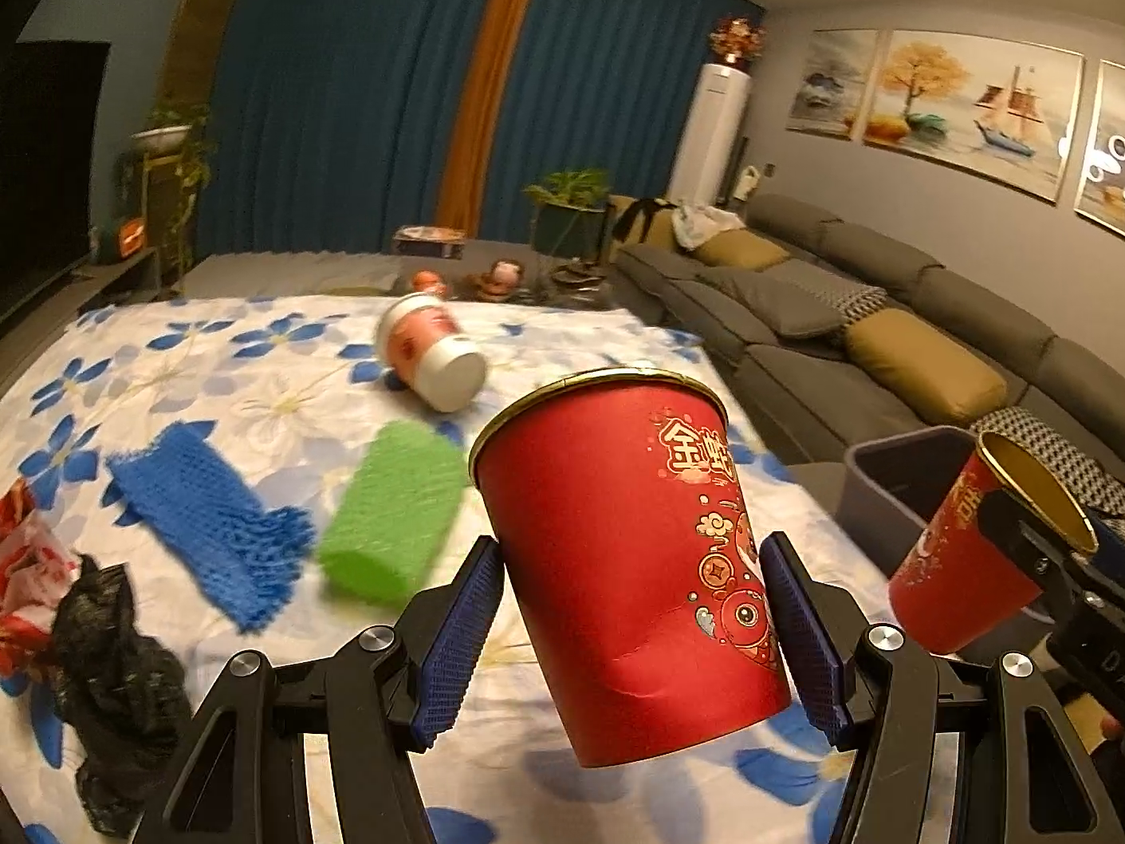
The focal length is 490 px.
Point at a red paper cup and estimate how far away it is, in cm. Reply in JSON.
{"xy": [631, 554], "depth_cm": 9.4}
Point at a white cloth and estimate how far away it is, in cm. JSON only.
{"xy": [240, 363], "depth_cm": 31.3}
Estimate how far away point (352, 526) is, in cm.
19.4
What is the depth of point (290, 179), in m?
2.13
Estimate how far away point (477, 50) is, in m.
2.19
